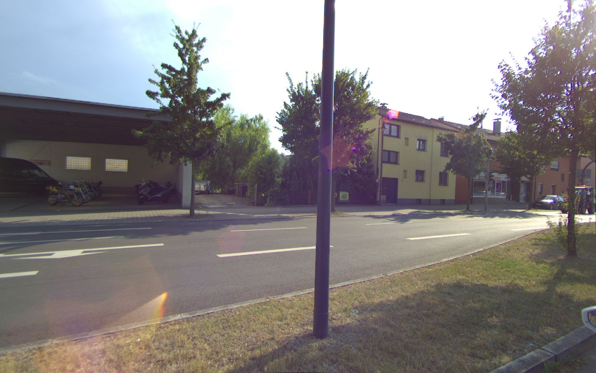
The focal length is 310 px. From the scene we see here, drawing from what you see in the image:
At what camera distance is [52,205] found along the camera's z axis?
1547 centimetres

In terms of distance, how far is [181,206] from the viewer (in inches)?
676

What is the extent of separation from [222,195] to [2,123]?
14.1 metres

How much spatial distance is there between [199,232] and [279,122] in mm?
10603

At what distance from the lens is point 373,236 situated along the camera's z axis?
9.40 meters

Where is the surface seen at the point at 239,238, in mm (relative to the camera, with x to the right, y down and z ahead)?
(-1666, 1322, 8405)

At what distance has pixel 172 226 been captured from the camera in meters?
10.5

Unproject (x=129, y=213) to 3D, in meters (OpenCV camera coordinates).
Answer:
(-7.72, 1.06, 13.80)

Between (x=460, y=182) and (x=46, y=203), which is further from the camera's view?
(x=460, y=182)

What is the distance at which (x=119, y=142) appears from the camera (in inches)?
1268

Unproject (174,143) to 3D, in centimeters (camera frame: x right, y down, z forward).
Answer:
(-562, -193, 1367)

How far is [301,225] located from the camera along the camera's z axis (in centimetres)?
1168

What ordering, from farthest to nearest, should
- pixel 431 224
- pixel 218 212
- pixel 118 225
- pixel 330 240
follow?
pixel 218 212, pixel 431 224, pixel 118 225, pixel 330 240

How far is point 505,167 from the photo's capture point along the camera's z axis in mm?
30043

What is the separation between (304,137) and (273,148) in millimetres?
9895

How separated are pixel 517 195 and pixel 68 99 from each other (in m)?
45.0

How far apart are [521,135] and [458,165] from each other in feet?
59.5

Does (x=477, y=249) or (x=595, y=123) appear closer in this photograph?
(x=595, y=123)

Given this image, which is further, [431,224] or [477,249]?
[431,224]

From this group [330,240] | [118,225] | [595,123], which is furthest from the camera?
[118,225]

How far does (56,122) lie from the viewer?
812 inches

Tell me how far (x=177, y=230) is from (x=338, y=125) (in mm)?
10636

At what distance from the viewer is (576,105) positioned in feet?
20.7
